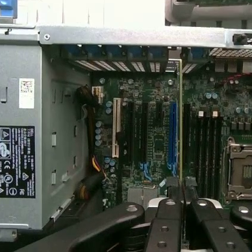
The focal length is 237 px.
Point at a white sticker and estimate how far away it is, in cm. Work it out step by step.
Pixel: (26, 93)
Opposite edges: (26, 78), (26, 108)
Size in the image = 108 − 78 = 30 px
Physical size ≈ 2.6 cm
Distance from the camera = focal length × physical size ÷ size in the image = 237 × 2.6 ÷ 30 = 20.5 cm
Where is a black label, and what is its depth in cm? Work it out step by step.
Pixel: (6, 160)
Opposite edges: (6, 126), (6, 197)
Size in the image = 197 − 126 = 71 px
Physical size ≈ 6.3 cm
Distance from the camera = focal length × physical size ÷ size in the image = 237 × 6.3 ÷ 71 = 21.0 cm
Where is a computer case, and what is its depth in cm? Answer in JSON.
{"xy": [61, 43], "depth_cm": 19.6}
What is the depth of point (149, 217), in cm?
10.1
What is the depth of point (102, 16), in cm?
35.8
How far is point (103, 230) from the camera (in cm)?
8.5
